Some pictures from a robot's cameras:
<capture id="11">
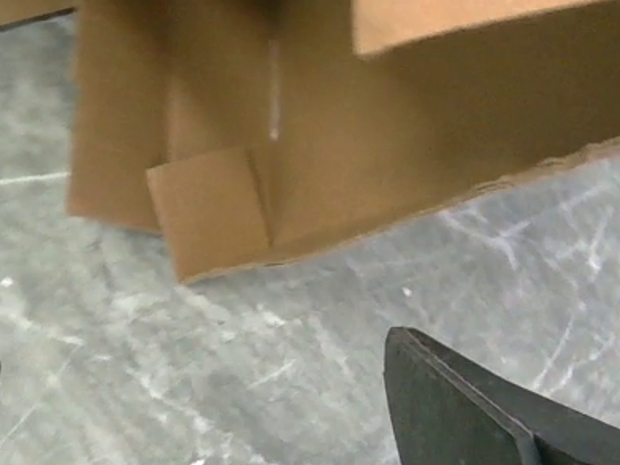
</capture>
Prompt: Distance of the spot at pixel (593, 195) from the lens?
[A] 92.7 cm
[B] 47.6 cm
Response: B

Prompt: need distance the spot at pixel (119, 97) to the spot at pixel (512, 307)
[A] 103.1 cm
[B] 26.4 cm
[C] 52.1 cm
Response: B

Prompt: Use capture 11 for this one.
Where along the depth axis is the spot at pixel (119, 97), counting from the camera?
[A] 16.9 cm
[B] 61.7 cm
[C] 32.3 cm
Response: C

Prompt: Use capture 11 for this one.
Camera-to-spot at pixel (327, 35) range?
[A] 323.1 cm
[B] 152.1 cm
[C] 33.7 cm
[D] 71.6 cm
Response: C

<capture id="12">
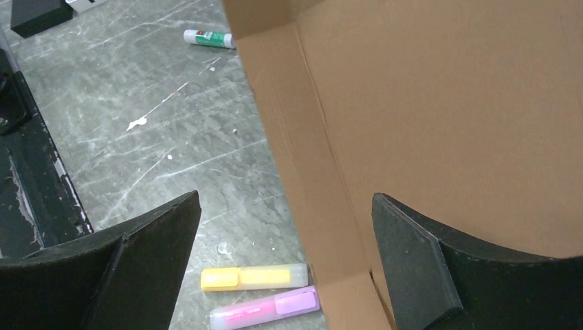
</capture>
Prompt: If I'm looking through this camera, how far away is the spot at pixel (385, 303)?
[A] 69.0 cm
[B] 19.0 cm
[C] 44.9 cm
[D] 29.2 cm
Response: D

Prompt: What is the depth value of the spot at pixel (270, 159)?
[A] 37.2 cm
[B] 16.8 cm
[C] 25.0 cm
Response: A

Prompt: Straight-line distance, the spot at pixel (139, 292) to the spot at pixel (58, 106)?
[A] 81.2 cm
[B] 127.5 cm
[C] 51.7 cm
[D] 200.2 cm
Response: C

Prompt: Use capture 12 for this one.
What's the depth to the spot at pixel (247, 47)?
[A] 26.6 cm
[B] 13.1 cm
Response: A

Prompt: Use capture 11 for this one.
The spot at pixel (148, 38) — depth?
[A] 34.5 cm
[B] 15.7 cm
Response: A

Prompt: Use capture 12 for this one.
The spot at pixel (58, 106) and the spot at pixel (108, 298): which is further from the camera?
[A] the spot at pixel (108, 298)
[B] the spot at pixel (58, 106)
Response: B

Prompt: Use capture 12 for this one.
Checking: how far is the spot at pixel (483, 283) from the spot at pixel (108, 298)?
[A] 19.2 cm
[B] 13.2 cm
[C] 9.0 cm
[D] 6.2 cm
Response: C

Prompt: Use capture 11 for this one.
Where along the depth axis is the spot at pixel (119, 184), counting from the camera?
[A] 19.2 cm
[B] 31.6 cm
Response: B

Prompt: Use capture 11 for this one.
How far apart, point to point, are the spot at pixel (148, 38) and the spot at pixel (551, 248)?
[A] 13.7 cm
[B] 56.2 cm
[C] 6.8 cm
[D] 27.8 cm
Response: D

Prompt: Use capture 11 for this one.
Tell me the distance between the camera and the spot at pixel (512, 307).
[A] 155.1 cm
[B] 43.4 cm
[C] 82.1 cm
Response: B

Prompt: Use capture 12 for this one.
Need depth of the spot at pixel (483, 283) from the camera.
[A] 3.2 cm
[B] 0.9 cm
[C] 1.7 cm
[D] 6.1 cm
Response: D

